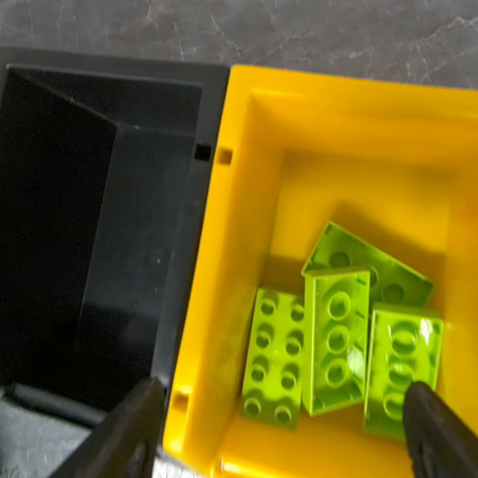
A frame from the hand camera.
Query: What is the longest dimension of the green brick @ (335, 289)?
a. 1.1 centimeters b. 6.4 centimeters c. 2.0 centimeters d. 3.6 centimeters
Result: b
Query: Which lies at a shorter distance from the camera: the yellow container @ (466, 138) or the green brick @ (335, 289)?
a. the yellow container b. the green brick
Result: a
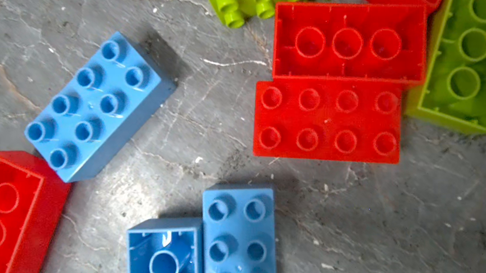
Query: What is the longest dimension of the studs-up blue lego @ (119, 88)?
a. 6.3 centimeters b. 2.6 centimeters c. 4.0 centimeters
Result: a
